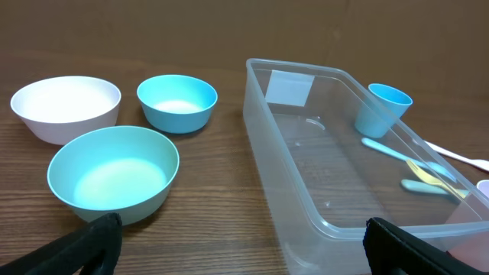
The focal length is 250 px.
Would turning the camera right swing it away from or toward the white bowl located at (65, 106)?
away from

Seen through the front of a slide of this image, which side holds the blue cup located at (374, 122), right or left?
right

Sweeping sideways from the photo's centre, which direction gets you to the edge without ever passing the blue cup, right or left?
left

